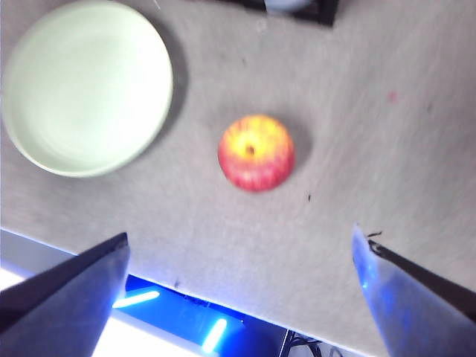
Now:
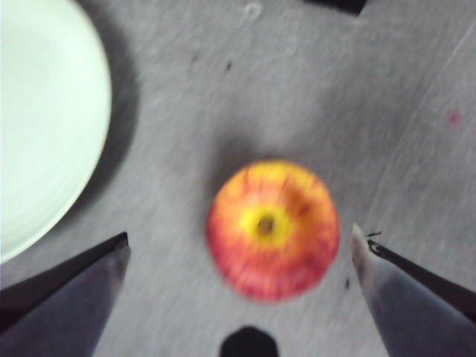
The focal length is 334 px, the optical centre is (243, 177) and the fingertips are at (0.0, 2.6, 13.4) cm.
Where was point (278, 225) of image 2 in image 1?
[256, 147]
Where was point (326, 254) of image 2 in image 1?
[280, 163]
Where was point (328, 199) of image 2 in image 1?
[284, 133]
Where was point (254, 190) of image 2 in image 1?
[244, 128]
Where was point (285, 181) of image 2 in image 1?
[261, 123]
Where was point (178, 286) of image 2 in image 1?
[206, 191]
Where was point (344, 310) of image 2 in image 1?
[306, 213]
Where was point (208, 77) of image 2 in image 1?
[230, 69]
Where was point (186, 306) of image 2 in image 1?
[210, 203]
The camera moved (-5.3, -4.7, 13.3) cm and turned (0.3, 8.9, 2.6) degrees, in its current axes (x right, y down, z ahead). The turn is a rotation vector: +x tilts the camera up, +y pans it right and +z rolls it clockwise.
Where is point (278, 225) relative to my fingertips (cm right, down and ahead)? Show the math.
In image 1: (256, 147)
Lens distortion: small
With the camera's turn undone = (256, 147) rotated by (-0.3, -8.9, -2.6) degrees = (203, 149)
Disparity in y = 149 − 225 = -76 px
Pixels from centre = 149 − 177 = -28 px
Depth = (focal length × move down − pixels from centre × move ahead) / disparity = (334 × (-4.7) − (-28) × 13.3) / (-76) = (-1569.8 − (-372.4)) / (-76) = -1197.4 / (-76) = 15.8 cm
Right of the camera = (x − centre x) × depth / focal length = (278 − 243) × 15.8 / 334 = 1.7 cm
Down from the camera = (y − centre y) × depth / focal length = (225 − 177) × 15.8 / 334 = 2.3 cm
From the fingertips = (right, down, depth) − fingertips = (1.7, 2.3, 15.8) − (0.0, 2.6, 13.4) = (1.7, -0.3, 2.4) cm
Would closing now pinch that exact spot? no
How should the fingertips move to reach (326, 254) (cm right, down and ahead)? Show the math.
In image 1: (280, 163)
Lens distortion: small
With the camera's turn undone = (280, 163) rotated by (-0.3, -8.9, -2.6) degrees = (227, 164)
Disparity in x = 227 − 326 = -99 px
Pixels from centre = 227 − 243 = -16 px
Depth = (focal length × move right − pixels from centre × move ahead) / disparity = (334 × (-5.3) − (-16) × 13.3) / (-99) = (-1770.2 − (-212.8)) / (-99) = -1557.4 / (-99) = 15.7 cm
Right of the camera = (x − centre x) × depth / focal length = (326 − 243) × 15.7 / 334 = 3.9 cm
Down from the camera = (y − centre y) × depth / focal length = (254 − 177) × 15.7 / 334 = 3.6 cm
From the fingertips = (right, down, depth) − fingertips = (3.9, 3.6, 15.7) − (0.0, 2.6, 13.4) = (3.9, 1.0, 2.3) cm
Would closing now pinch that exact spot? no
